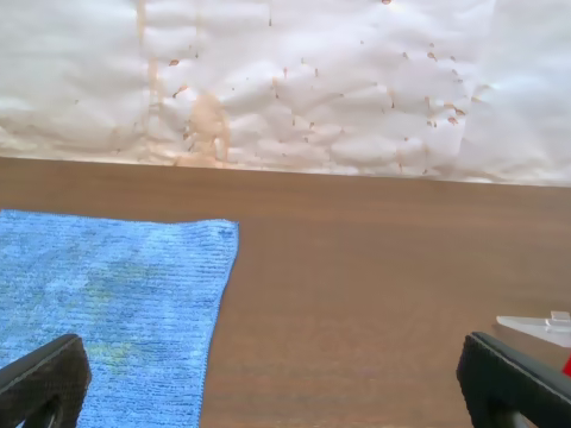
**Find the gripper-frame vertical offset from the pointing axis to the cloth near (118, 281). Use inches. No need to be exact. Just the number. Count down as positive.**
6

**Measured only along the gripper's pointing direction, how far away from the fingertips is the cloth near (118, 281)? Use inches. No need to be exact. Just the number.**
9

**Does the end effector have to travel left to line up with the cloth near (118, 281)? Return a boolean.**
true

